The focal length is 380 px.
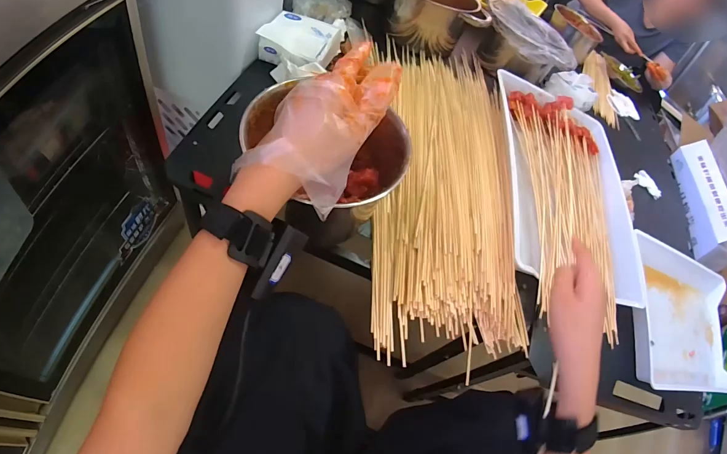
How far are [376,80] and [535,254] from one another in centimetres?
30.7

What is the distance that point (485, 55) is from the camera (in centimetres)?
66.7

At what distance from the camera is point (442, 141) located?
500 millimetres

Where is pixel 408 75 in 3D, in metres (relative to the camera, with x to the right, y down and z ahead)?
(0.075, -0.238, 0.561)

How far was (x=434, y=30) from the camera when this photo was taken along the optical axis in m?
0.597

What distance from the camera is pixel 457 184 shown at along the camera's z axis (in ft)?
1.528

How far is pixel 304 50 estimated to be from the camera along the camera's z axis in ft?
1.603

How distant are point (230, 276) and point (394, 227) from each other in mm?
214

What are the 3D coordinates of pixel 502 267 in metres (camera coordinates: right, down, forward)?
(0.161, 0.046, 0.414)

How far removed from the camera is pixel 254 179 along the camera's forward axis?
0.260 meters

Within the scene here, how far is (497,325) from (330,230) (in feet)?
0.704

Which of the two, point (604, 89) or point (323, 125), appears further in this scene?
point (604, 89)

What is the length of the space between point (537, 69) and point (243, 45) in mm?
539

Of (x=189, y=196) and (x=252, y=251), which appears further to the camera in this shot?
(x=189, y=196)

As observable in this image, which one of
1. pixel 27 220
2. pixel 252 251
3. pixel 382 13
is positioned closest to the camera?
pixel 252 251

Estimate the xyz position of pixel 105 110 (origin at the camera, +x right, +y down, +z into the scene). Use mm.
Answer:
(-473, -222, 559)

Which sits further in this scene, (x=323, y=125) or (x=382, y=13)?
(x=382, y=13)

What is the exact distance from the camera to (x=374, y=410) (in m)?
0.699

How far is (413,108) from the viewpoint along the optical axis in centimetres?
51.7

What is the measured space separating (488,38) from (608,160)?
0.316 m

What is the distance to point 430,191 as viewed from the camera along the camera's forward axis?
453 millimetres

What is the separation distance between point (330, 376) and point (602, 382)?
36.6 centimetres

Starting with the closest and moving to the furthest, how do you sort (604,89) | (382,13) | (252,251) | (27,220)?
1. (252,251)
2. (27,220)
3. (382,13)
4. (604,89)
